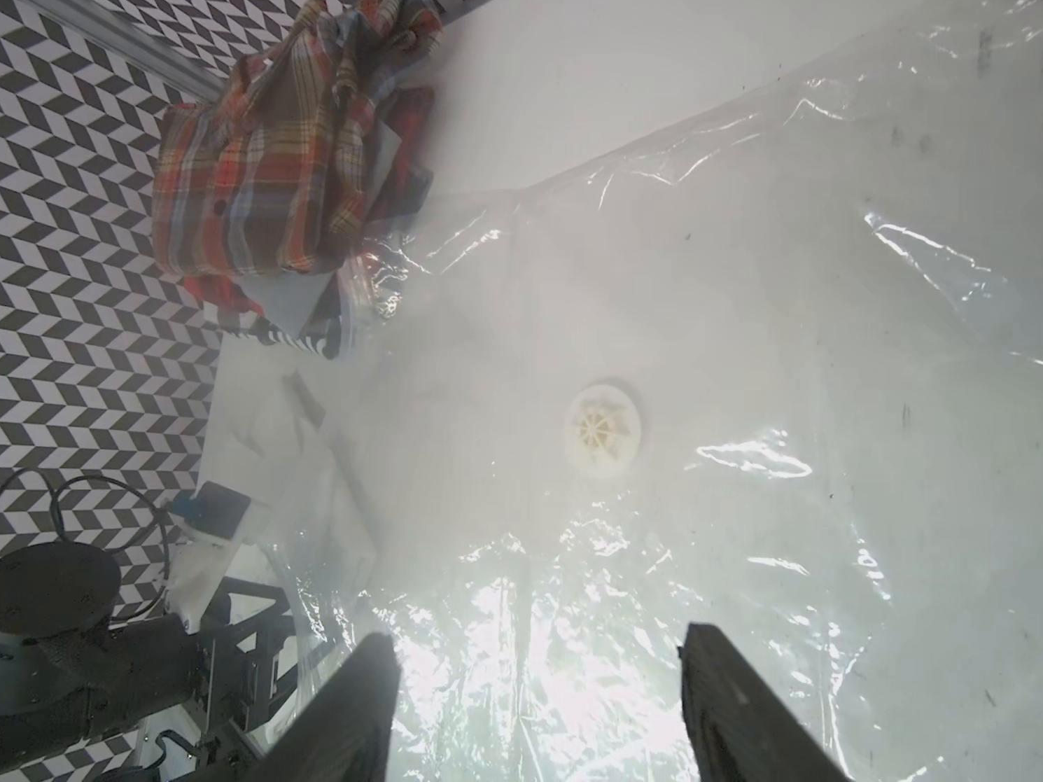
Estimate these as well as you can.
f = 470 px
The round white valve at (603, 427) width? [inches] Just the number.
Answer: 1.9
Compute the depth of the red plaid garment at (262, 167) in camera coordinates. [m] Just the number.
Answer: 0.383
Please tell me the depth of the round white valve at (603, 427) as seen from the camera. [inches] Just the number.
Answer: 11.4
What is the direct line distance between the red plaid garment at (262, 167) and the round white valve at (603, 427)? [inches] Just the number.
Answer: 12.9
